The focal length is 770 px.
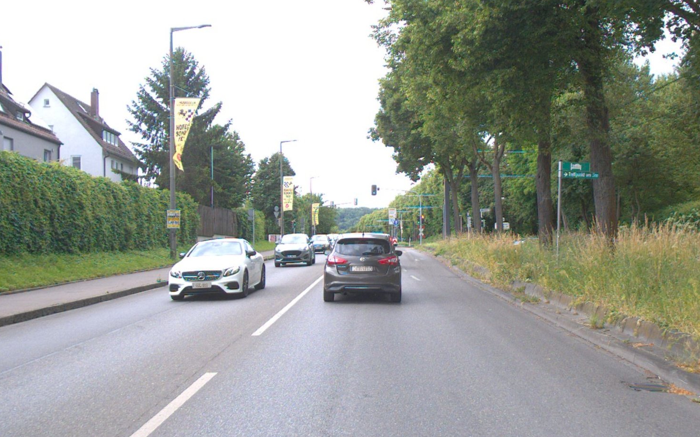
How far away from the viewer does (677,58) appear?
15198 mm

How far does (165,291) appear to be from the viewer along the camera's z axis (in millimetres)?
23200

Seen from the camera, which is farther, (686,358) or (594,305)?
(594,305)

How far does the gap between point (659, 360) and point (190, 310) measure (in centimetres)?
1044

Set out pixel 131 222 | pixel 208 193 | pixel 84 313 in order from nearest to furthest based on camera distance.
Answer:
pixel 84 313
pixel 131 222
pixel 208 193

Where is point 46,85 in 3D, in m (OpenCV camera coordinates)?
(-25.95, -10.81, 67.14)

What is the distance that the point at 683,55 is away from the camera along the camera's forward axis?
14746mm

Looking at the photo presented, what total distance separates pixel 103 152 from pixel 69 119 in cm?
397

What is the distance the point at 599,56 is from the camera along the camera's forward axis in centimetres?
1815

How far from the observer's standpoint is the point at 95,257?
99.7 ft

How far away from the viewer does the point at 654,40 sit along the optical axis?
12.7 m

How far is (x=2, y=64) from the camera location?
179ft

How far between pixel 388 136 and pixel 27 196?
2363 centimetres

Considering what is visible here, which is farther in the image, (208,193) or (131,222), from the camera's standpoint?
(208,193)

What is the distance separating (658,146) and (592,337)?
37.2 meters

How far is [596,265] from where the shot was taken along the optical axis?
13293mm

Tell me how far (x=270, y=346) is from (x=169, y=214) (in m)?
27.9

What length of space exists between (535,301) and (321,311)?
461 centimetres

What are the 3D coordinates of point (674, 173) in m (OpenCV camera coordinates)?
(21.76, -2.91, 50.38)

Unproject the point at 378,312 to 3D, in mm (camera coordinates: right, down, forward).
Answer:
(551, 1756, 14886)

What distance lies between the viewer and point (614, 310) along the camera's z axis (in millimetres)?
11648

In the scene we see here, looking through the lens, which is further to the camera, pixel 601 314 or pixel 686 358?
pixel 601 314

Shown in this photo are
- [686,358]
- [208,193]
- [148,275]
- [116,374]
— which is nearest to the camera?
[686,358]
